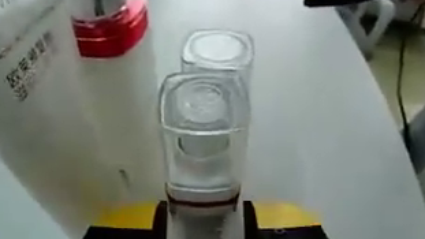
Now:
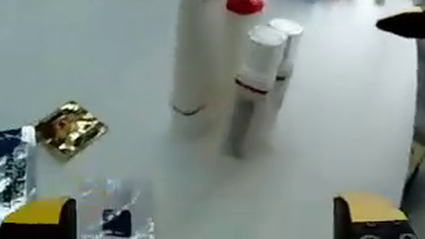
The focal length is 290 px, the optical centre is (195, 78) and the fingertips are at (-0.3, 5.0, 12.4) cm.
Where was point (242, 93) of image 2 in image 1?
[191, 213]
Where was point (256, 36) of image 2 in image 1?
[181, 116]
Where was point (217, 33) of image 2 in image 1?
[82, 102]
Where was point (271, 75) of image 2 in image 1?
[234, 165]
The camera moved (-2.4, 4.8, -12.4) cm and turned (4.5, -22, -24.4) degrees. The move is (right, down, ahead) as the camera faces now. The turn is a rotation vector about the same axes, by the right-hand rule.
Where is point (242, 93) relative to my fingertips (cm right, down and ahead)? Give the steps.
Same point in image 1: (191, 213)
Lens distortion: large, but it mostly cancels out here
With the camera's turn undone = (191, 213) rotated by (-4.5, 22, 24.4) degrees = (239, 256)
Disparity in y = 256 − 93 = 163 px
Pixels from centre = 256 − 78 = 178 px
Depth = (focal length × move down − pixels from centre × move ahead) ÷ disparity = (290 × 4.8 − 178 × (-12.4)) ÷ 163 = (1392 − (-2207.2)) ÷ 163 = 3599.2 ÷ 163 = 22.1 cm
Right of the camera = (x − centre x) × depth ÷ focal length = (242 − 195) × 22.1 ÷ 290 = 3.6 cm
Down from the camera = (y − centre y) × depth ÷ focal length = (93 − 78) × 22.1 ÷ 290 = 1.1 cm
From the fingertips = (right, down, depth) − fingertips = (3.6, 1.1, 22.1) − (-0.3, 5.0, 12.4) = (3.9, -3.9, 9.7) cm
If I closed now, would that point be between the fingertips? no
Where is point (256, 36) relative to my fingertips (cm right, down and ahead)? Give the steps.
Same point in image 1: (181, 116)
Lens distortion: small
With the camera's turn undone = (181, 116) rotated by (-4.5, 22, 24.4) degrees = (272, 156)
Disparity in y = 156 − 36 = 120 px
Pixels from centre = 156 − 78 = 78 px
Depth = (focal length × move down − pixels from centre × move ahead) ÷ disparity = (290 × 4.8 − 78 × (-12.4)) ÷ 120 = (1392 − (-967.2)) ÷ 120 = 2359.2 ÷ 120 = 19.7 cm
Right of the camera = (x − centre x) × depth ÷ focal length = (256 − 195) × 19.7 ÷ 290 = 4.1 cm
Down from the camera = (y − centre y) × depth ÷ focal length = (36 − 78) × 19.7 ÷ 290 = -2.9 cm
From the fingertips = (right, down, depth) − fingertips = (4.1, -2.9, 19.7) − (-0.3, 5.0, 12.4) = (4.4, -7.9, 7.3) cm
If I closed now, would that point be between the fingertips? no
